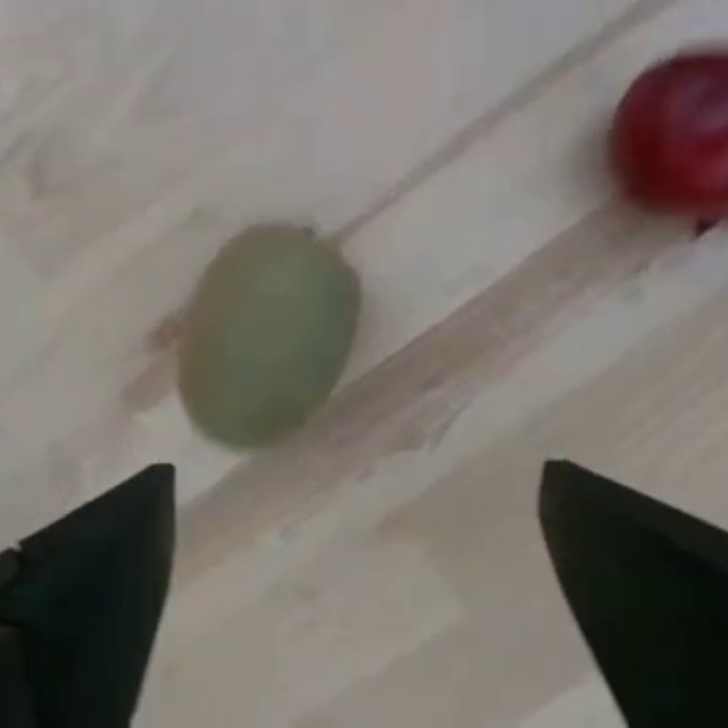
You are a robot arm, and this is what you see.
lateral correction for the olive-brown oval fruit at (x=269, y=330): left: 2 cm
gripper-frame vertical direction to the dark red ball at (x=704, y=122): up
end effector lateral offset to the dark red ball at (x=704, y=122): right: 10 cm
